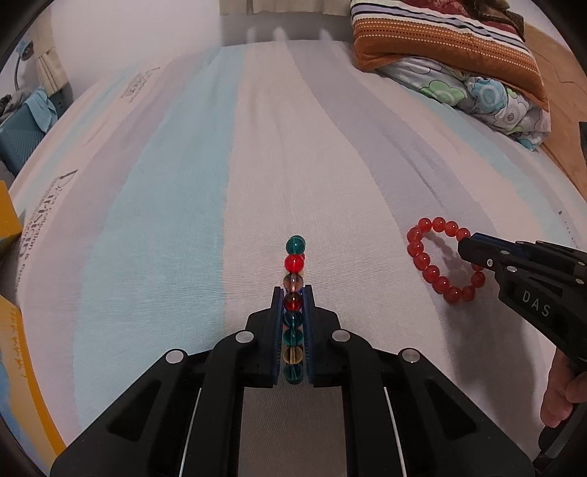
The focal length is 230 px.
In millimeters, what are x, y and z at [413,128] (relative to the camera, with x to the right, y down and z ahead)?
(210, -193, 313)

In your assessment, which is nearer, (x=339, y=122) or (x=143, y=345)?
(x=143, y=345)

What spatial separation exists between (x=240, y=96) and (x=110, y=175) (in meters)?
0.28

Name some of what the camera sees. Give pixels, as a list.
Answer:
- multicoloured bracelet [294, 257]

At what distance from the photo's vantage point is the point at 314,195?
20.4cm

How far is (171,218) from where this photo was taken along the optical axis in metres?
0.19

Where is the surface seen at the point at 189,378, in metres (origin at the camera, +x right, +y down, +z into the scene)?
(-0.033, 0.044, 0.057)

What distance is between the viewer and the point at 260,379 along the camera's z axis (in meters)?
0.06

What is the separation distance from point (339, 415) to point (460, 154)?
0.40 m

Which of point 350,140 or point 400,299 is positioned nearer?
point 400,299

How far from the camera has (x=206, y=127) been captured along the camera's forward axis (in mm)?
290

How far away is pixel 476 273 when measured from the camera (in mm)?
141

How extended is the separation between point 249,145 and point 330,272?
0.19m

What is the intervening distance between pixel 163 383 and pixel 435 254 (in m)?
0.20

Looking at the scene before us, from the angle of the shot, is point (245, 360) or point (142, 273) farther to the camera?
point (142, 273)

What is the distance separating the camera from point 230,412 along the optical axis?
0.04m

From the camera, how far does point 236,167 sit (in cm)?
22.9

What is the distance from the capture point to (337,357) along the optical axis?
0.07 meters
